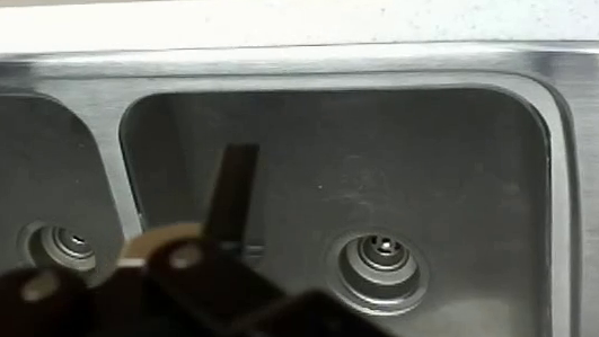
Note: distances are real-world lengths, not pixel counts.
The estimated distance from point (x=494, y=222) to point (x=278, y=183) is 18 centimetres.
Point (x=402, y=281) is at a depth of 73 centimetres.
From the camera's viewpoint, the farther of point (x=53, y=292) and point (x=45, y=202) is point (x=45, y=202).
The camera is separated from point (x=278, y=183) by 69 centimetres.
Point (x=97, y=115) has a depth from the camera of 67 centimetres.
The camera is separated from point (x=494, y=222) by 66 centimetres.
